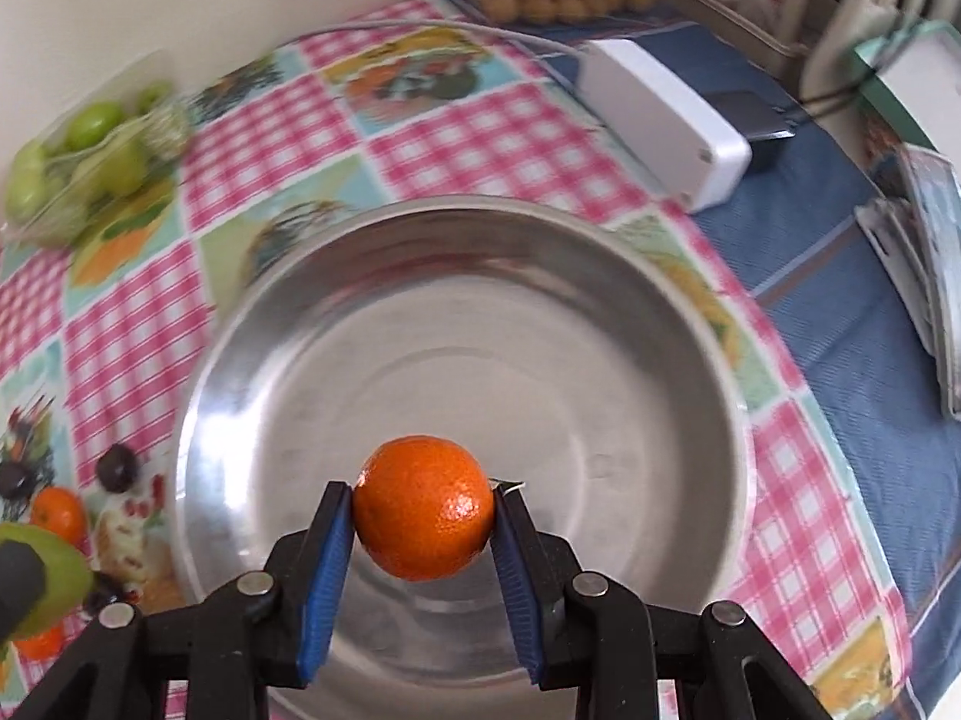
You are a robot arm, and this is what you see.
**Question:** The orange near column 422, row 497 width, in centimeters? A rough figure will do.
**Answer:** 3 centimeters

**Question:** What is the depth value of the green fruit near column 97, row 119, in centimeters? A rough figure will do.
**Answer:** It's 27 centimeters away.

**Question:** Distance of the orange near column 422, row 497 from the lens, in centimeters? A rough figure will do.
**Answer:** I'd estimate 10 centimeters.

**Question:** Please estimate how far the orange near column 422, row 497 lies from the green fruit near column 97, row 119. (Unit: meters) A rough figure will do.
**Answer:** Roughly 0.38 meters in a straight line.

